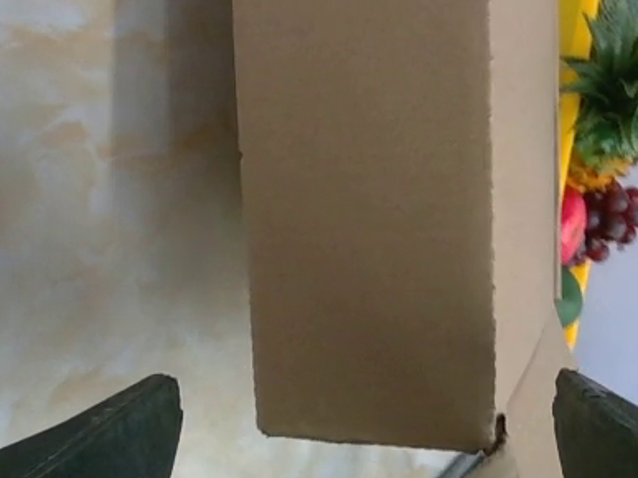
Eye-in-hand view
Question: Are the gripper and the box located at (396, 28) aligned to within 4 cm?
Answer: Nope.

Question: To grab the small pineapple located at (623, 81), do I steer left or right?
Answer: Right.

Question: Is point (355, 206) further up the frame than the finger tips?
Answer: Yep.

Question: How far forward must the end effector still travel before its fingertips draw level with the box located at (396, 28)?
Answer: ~5.1 cm.

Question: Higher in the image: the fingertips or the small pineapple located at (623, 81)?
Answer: The small pineapple located at (623, 81).

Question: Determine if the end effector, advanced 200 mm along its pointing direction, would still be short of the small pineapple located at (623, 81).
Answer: Yep.

